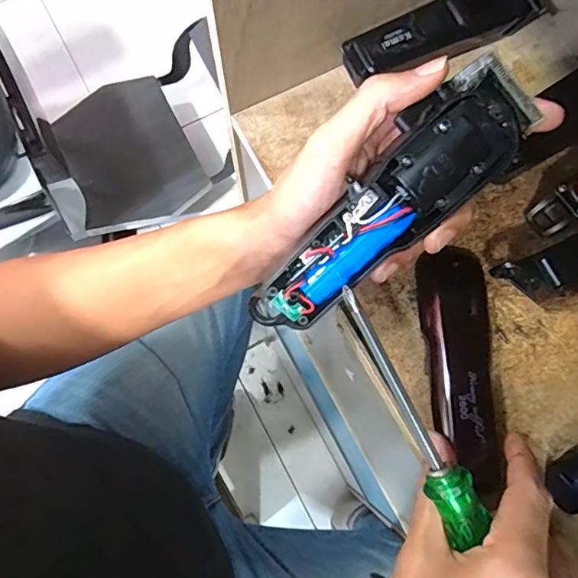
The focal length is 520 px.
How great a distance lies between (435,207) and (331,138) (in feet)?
0.206

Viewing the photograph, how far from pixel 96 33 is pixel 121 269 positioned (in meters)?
1.346

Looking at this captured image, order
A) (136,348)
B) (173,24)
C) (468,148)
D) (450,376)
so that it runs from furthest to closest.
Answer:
(173,24)
(136,348)
(450,376)
(468,148)

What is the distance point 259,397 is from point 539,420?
35.64 inches

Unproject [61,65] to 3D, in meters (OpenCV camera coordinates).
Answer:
(-0.615, -0.605, 1.399)

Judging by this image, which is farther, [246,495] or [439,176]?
[246,495]

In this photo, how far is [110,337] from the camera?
35.9cm

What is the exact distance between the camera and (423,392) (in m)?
0.316

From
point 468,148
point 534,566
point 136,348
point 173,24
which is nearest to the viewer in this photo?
point 534,566

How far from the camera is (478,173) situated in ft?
0.847

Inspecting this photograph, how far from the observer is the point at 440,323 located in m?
0.313

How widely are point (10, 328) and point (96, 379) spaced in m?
0.248

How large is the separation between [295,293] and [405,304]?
8.7cm

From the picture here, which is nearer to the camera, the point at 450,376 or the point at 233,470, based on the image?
the point at 450,376

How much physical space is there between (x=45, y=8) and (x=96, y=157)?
617mm

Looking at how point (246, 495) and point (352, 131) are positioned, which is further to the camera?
point (246, 495)

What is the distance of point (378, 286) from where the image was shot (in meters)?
0.333

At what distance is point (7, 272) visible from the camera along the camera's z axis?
0.362m

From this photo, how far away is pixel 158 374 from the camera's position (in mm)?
600

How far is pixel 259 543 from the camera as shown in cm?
57.7

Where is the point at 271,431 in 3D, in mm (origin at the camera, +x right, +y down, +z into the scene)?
(-40, 321, 1163)

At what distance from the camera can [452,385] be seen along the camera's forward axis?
302mm

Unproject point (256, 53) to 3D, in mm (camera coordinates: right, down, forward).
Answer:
(-20, -144, 318)
